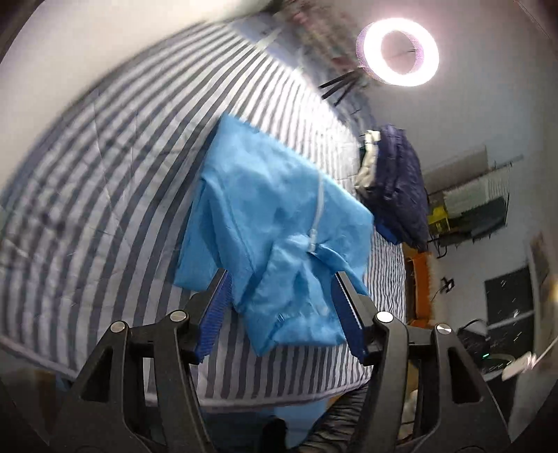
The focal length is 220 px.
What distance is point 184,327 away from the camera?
0.068 metres

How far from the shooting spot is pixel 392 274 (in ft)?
1.974

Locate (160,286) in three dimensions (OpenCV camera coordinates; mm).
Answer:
(-120, 65, 187)

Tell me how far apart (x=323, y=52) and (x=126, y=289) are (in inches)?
51.83

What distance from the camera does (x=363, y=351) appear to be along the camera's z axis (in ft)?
0.209

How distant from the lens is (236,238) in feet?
0.728

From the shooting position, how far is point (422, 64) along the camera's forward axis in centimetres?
46.4

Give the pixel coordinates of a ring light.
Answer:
(398, 52)

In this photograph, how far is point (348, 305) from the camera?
3.41 inches

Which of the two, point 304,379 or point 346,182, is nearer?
point 304,379

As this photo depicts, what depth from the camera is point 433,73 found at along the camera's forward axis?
18.17 inches

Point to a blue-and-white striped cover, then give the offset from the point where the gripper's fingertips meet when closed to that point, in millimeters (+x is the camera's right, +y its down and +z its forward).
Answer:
(105, 195), offset (-177, -61, 35)

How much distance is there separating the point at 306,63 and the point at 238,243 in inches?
35.10

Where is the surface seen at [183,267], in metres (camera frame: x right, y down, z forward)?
(-0.095, 0.046, 0.197)

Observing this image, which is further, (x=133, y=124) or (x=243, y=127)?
(x=243, y=127)

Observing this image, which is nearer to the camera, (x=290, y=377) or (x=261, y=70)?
(x=290, y=377)

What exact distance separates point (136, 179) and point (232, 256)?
0.138 meters

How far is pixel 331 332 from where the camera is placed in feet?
0.842

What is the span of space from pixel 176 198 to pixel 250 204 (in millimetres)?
87

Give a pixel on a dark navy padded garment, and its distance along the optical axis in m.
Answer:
(398, 181), 0.503 m

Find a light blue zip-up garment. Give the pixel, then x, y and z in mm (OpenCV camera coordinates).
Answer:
(276, 223), at (-4, 2, 273)
